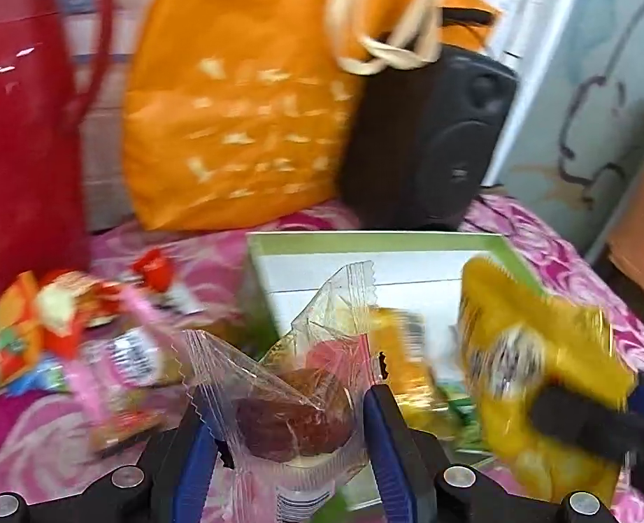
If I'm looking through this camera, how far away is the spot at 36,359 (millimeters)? about 222 mm
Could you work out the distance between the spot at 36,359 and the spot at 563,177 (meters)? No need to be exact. about 0.99 m
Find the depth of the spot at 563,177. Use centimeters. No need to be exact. about 85 cm
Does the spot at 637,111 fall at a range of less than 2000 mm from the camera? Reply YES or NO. YES
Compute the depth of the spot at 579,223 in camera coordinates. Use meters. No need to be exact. about 1.07 m
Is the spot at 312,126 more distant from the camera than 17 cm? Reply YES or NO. YES
